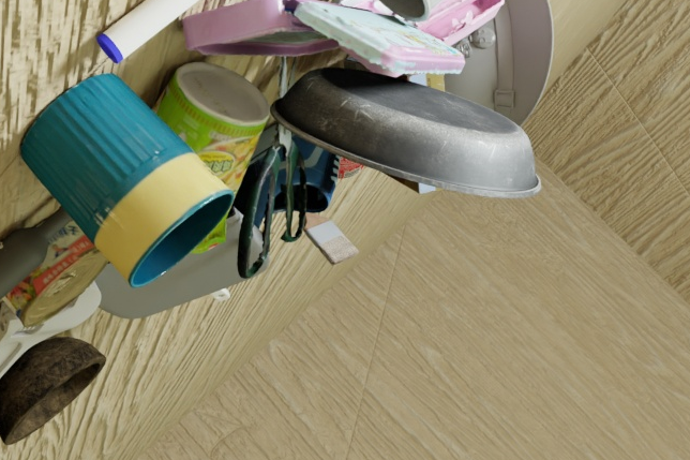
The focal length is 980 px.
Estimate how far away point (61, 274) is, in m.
0.71
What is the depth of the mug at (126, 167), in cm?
60.4
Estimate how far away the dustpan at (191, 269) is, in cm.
93.2
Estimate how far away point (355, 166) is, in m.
0.89
